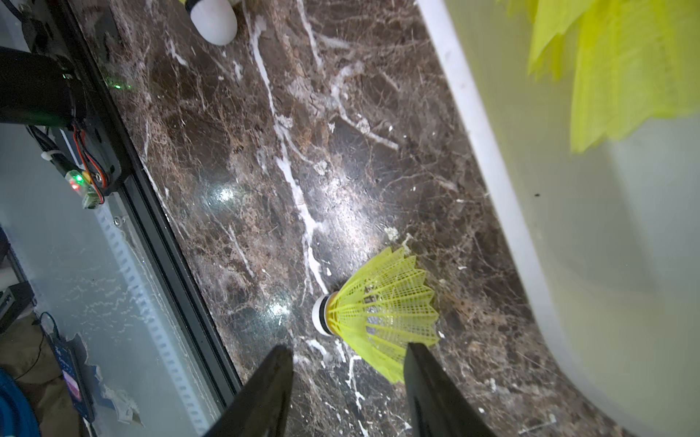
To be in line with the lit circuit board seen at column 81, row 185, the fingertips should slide 30 centimeters left.
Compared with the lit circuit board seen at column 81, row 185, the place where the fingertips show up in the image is lower.
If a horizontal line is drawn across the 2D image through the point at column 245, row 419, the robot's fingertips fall above it.
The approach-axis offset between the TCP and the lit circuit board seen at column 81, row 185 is 19 centimeters.
